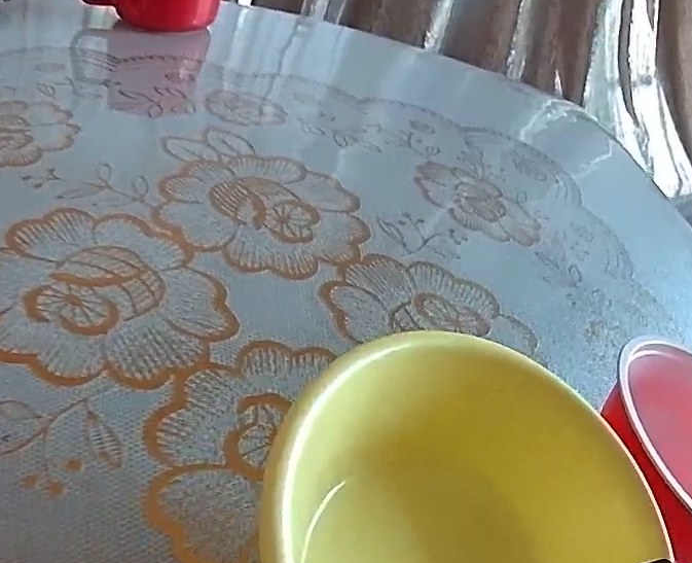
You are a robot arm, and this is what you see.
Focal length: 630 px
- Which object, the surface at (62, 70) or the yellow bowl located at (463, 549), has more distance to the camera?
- My answer is the surface at (62, 70).
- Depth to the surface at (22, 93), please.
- 356mm or so.
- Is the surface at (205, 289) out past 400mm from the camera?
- No
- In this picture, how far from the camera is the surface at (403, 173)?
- Around 415mm.
